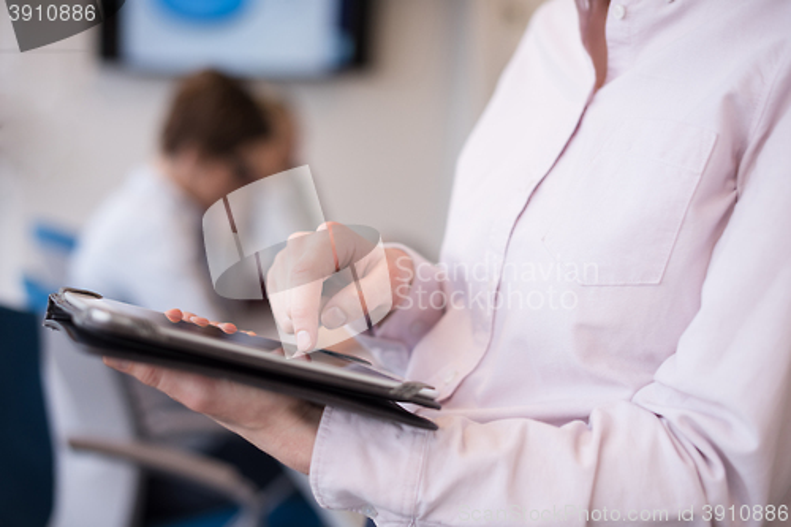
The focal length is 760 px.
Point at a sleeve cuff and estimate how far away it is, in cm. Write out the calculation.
Position in the image: (367, 466)
Edges: (317, 442), (416, 488)
Span in the image = √((416 − 317)² + (488 − 442)²) = 109 px
Real span ≈ 6.9 cm
Distance = focal length × real span / span in the image = 760 × 6.9 / 109 = 48.1 cm
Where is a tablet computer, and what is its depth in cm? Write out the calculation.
Position in the image: (234, 358)
Edges: (48, 310), (437, 405)
Span in the image = √((437 − 48)² + (405 − 310)²) = 400 px
Real span ≈ 22.4 cm
Distance = focal length × real span / span in the image = 760 × 22.4 / 400 = 42.6 cm
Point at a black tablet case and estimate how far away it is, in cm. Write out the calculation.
Position in the image: (238, 371)
Edges: (45, 320), (434, 424)
Span in the image = √((434 − 45)² + (424 − 320)²) = 403 px
Real span ≈ 22.8 cm
Distance = focal length × real span / span in the image = 760 × 22.8 / 403 = 43.0 cm
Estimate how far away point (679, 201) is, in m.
0.506
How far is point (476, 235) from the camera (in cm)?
61.3
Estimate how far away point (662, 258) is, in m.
0.509
